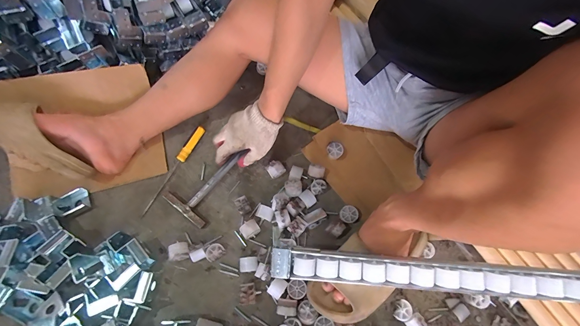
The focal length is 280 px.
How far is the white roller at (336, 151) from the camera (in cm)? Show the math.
Edge pixels: (335, 141), (335, 159)
True size ≈ 4.0 cm
Apparent size = 159 - 141 = 18 px
Depth = focal length * true size / apparent size = 280 * 4.0 / 18 = 62.2 cm
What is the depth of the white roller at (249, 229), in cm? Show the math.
Edge pixels: (242, 235), (257, 223)
True size ≈ 3.8 cm
Apparent size = sqrt((257 - 242)^2 + (235 - 223)^2) = 19 px
Depth = focal length * true size / apparent size = 280 * 3.8 / 19 = 56.0 cm
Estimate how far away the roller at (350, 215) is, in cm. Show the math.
Edge pixels: (338, 214), (359, 214)
True size ≈ 4.2 cm
Apparent size = 359 - 338 = 21 px
Depth = focal length * true size / apparent size = 280 * 4.2 / 21 = 56.0 cm
